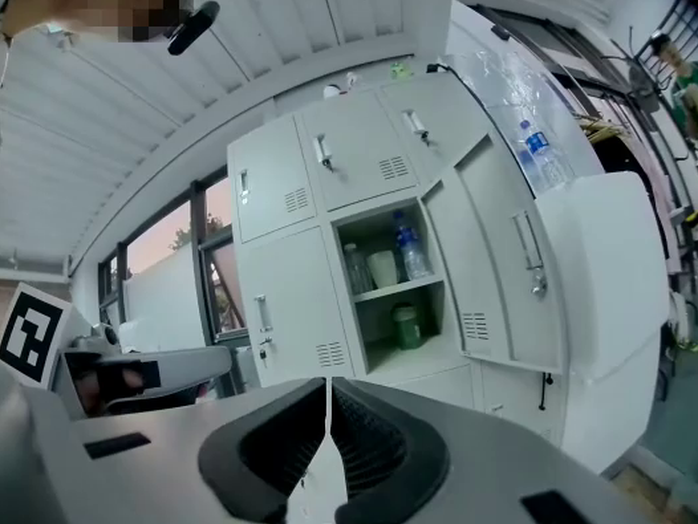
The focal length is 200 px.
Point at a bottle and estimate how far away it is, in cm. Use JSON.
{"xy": [357, 271], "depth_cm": 64.7}
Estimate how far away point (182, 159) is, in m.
1.358
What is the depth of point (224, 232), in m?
1.454
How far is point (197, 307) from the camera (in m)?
1.557
